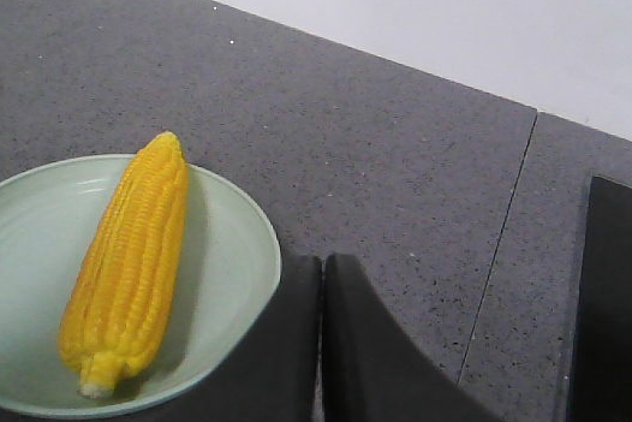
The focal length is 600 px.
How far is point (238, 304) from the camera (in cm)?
33.9
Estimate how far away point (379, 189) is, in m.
0.459
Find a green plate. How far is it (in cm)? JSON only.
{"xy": [15, 244], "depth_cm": 35.2}
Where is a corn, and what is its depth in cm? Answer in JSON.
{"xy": [118, 308], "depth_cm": 29.5}
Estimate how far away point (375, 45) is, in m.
0.670
